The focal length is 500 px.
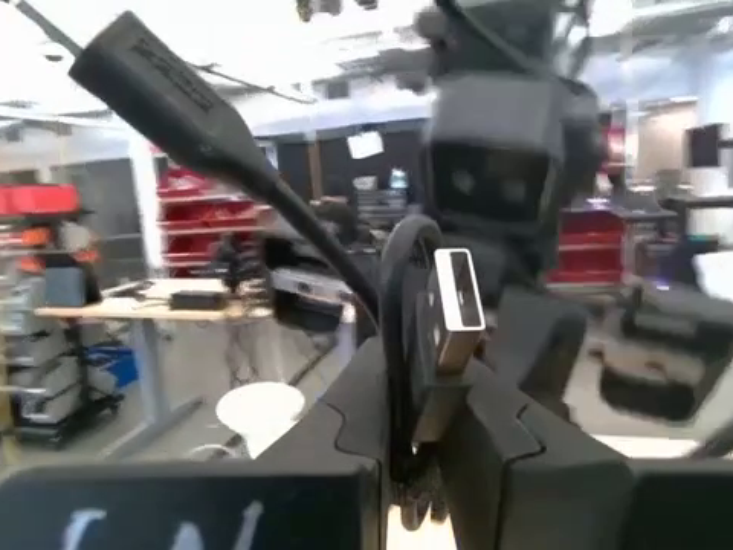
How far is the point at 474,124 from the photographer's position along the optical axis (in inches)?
6.86

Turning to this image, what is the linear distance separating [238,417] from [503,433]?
0.53 m

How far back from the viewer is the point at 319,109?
4.88m

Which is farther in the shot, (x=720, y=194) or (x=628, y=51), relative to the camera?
(x=628, y=51)

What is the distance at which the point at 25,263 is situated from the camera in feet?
8.13

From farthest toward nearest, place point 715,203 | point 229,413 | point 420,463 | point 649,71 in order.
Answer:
point 649,71, point 715,203, point 229,413, point 420,463

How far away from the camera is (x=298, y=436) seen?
6.5 centimetres

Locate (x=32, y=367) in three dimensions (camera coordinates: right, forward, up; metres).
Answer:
(-1.755, 2.577, -0.486)

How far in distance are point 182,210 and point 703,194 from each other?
4305mm

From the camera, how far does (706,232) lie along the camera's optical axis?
3103 mm

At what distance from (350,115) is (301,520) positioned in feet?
16.58

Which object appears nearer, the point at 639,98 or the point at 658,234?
the point at 658,234

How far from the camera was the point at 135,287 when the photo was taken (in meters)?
2.57

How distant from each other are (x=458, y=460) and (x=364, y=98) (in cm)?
504.4

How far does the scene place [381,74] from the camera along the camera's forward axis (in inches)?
188.50

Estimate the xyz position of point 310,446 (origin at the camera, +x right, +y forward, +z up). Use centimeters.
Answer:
(-0.7, 6.2, -2.2)

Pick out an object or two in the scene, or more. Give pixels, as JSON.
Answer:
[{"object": "black USB cable", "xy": [182, 92]}]

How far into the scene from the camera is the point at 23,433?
2.60m
